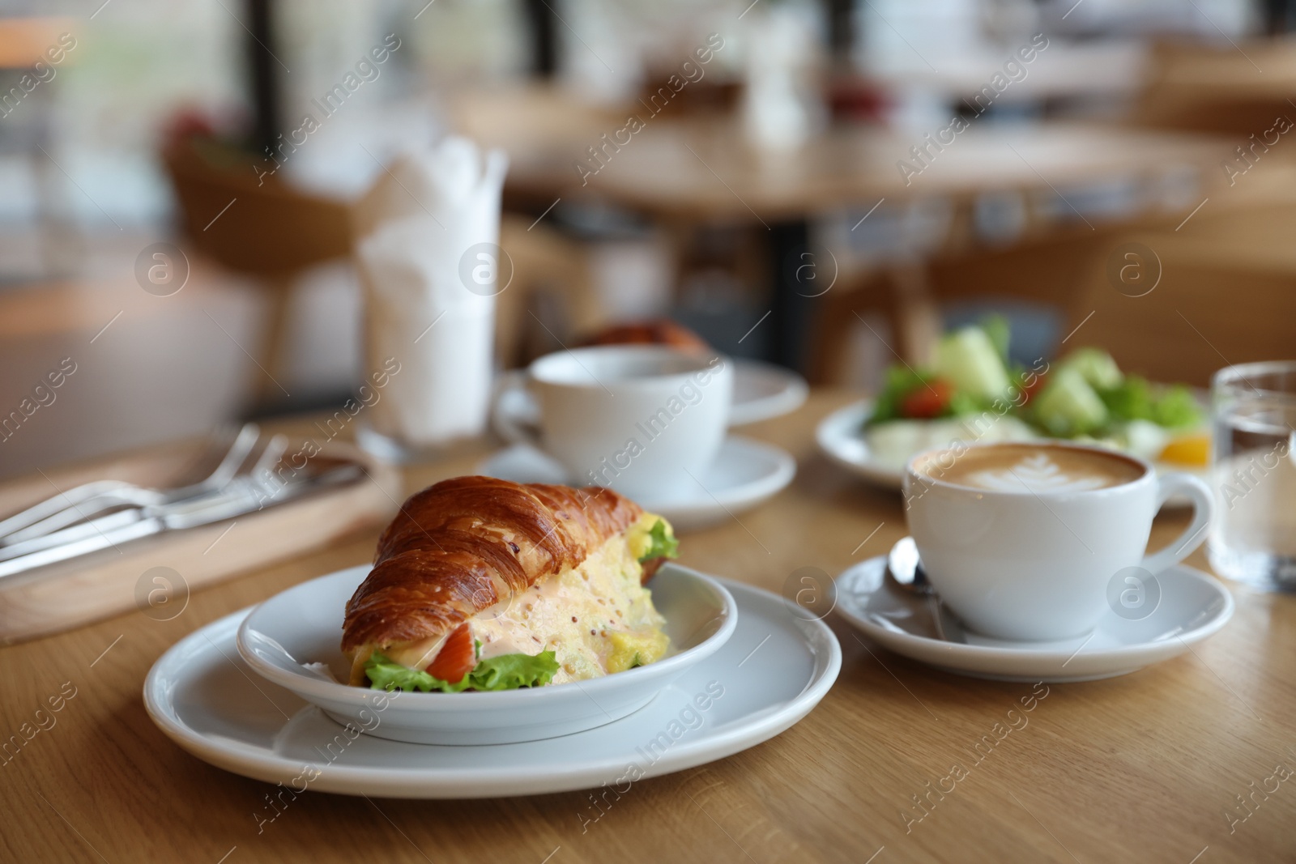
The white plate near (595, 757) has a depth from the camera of 63 cm.
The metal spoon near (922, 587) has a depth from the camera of 78 cm.
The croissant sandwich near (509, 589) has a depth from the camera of 66 cm.
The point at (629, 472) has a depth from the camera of 92 cm.
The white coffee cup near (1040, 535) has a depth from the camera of 71 cm.
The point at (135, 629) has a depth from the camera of 79 cm.
